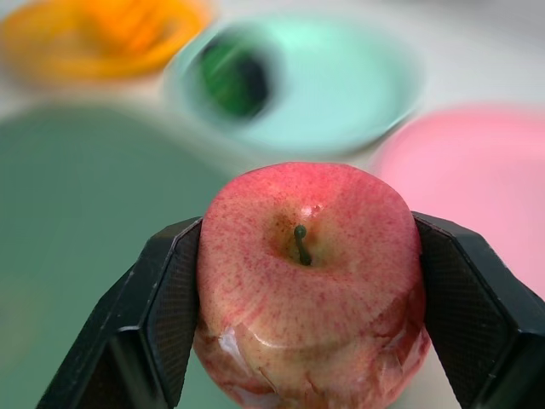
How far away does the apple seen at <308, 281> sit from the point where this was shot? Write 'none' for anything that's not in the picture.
Approximately 7.5 cm
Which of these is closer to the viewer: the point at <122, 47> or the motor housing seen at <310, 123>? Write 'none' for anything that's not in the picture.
none
